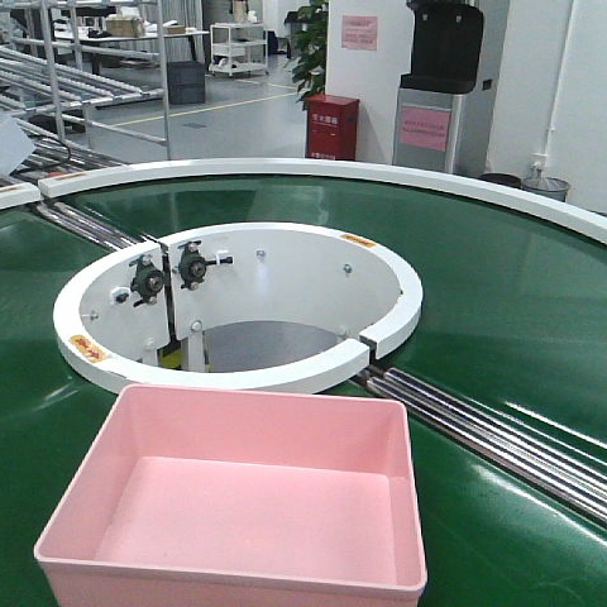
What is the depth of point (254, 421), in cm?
71.9
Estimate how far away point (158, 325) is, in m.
1.311
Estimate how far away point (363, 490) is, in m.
0.711
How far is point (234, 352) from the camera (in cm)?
245.0
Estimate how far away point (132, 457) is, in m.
0.732
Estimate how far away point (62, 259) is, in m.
1.307
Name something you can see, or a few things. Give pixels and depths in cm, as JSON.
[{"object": "pink plastic bin", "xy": [185, 496], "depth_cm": 70.0}, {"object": "grey water dispenser", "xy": [445, 106], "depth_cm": 328.3}, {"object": "grey control box", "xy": [1, 142], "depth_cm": 196.7}, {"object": "green curved conveyor belt", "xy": [557, 329], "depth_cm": 105.5}, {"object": "metal roller rack", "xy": [56, 70], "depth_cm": 244.2}]
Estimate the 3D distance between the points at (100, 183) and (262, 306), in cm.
62.8
